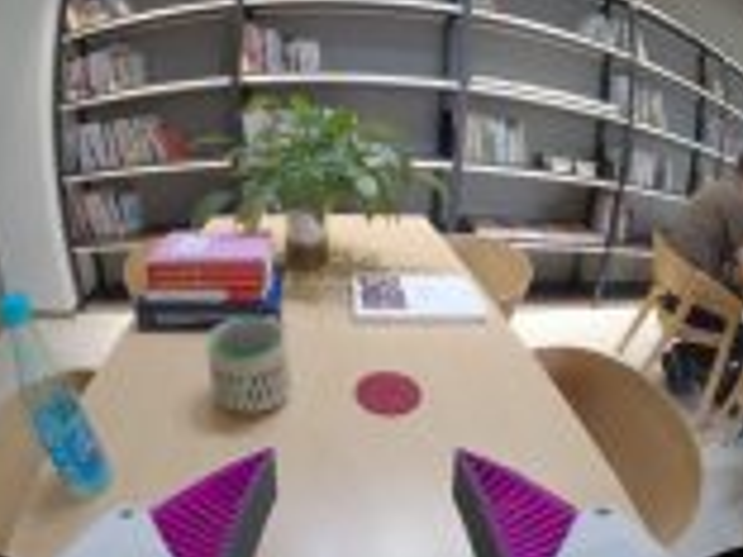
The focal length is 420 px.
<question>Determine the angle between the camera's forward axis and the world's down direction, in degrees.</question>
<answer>66°</answer>
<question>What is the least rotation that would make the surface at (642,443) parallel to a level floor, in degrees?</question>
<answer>62°</answer>
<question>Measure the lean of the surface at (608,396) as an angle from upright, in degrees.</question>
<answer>16°</answer>
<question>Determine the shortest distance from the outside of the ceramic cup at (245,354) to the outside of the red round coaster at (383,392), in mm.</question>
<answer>89 millimeters</answer>
